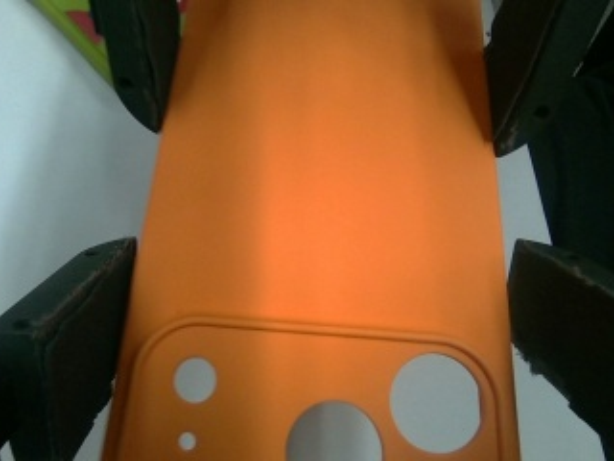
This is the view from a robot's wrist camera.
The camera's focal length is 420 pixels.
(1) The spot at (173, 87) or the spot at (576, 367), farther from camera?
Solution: spot at (173, 87)
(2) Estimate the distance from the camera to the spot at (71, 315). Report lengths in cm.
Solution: 6.1
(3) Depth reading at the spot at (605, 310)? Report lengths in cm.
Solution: 6.5
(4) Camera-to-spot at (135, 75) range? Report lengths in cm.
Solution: 8.3
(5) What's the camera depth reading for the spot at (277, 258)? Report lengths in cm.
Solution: 8.1
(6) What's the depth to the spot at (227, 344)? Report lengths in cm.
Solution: 7.5
